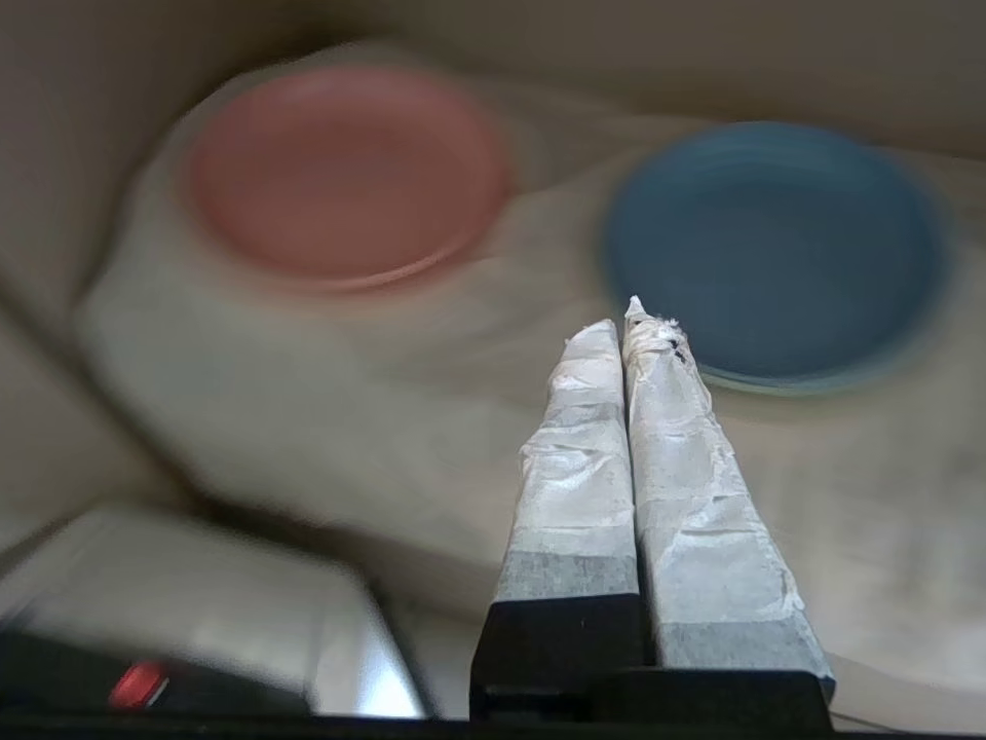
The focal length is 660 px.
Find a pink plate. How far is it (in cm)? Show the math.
Pixel: (347, 170)
Opposite edges: (186, 183), (512, 173)
Size in pixels = √((512 - 186)² + (183 - 173)²) = 326 px
True size ≈ 19.3 cm
Depth = focal length · true size / size in pixels = 660 · 19.3 / 326 = 39.1 cm
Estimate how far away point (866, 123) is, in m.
0.49
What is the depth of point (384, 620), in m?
0.53
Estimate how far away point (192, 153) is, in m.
0.40
